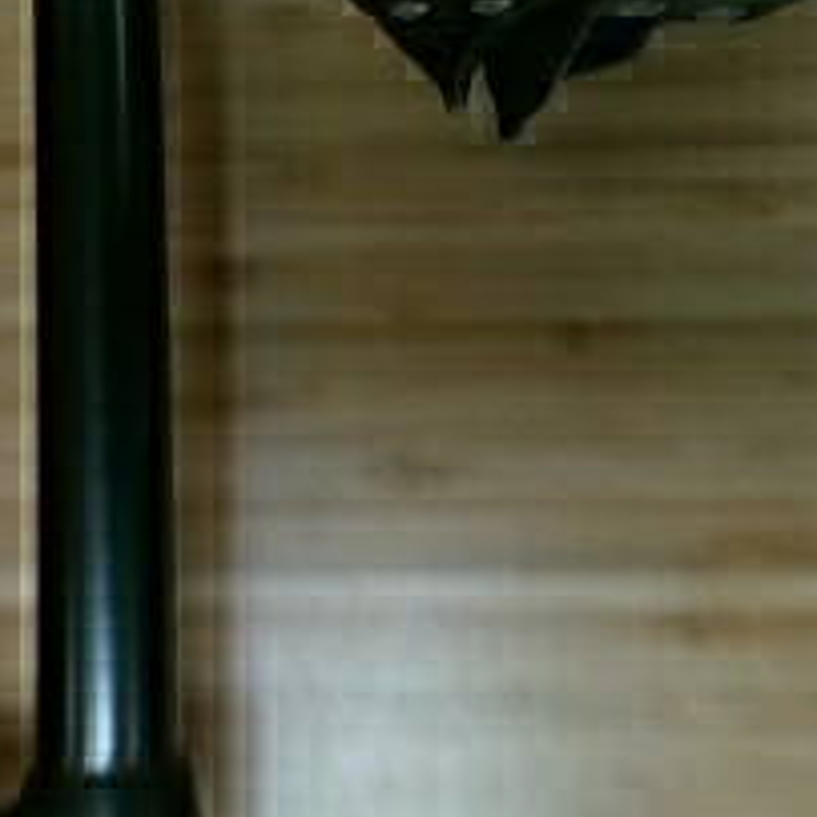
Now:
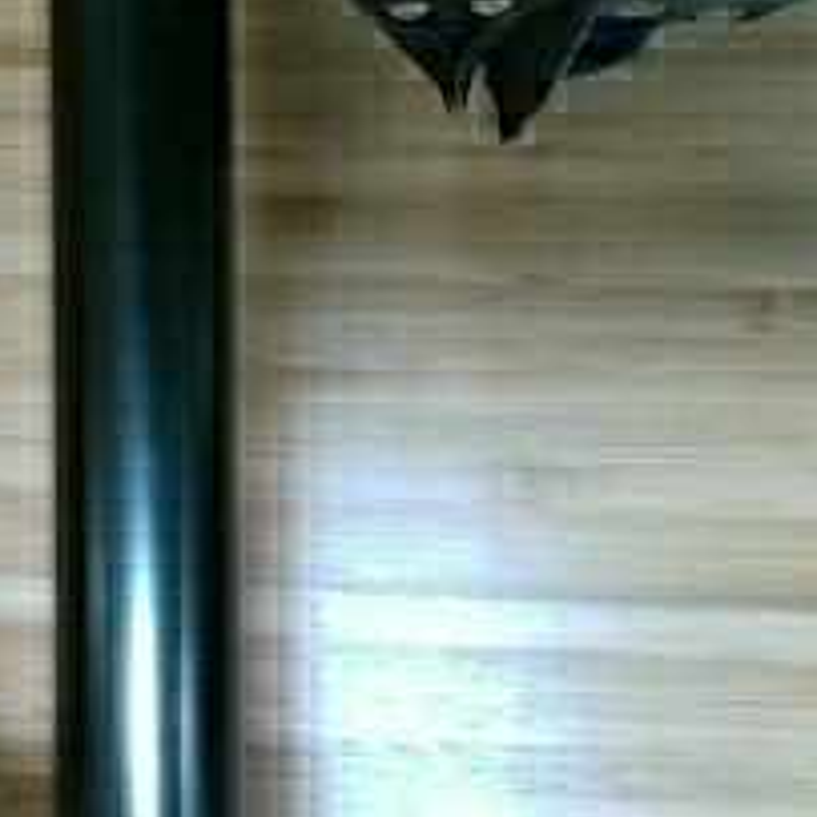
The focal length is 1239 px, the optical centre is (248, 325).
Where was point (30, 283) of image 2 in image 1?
[17, 333]
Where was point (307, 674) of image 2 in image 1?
[237, 635]
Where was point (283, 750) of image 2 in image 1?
[218, 694]
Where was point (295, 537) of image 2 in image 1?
[227, 529]
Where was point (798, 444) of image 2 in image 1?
[613, 440]
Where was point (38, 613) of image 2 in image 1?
[21, 601]
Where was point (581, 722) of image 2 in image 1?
[452, 664]
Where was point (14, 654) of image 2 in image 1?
[2, 634]
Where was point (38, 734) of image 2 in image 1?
[20, 697]
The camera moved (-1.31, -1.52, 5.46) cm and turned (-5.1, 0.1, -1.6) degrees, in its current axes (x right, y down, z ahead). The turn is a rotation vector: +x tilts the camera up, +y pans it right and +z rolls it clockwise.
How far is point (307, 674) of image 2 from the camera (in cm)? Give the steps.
Match in image 1: (237, 635)
Lens distortion: small
Corrected for the turn = (237, 635) rotated by (5.1, -0.1, 1.6) degrees = (228, 520)
Shift in y = 520 - 674 = -154 px
Pixels from centre = 520 - 325 = 195 px
Depth = (focal length * move down - pixels from centre * move ahead) / shift = (1239 * (-1.52) - 195 * 5.46) / (-154) = (-1883.28 - 1064.7) / (-154) = -2947.98 / (-154) = 19.1 cm
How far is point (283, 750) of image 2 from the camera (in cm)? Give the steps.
Match in image 1: (218, 694)
Lens distortion: small
Corrected for the turn = (218, 694) rotated by (5.1, -0.1, 1.6) degrees = (208, 576)
Shift in y = 576 - 750 = -174 px
Pixels from centre = 576 - 325 = 251 px
Depth = (focal length * move down - pixels from centre * move ahead) / shift = (1239 * (-1.52) - 251 * 5.46) / (-174) = (-1883.28 - 1370.46) / (-174) = -3253.74 / (-174) = 18.7 cm
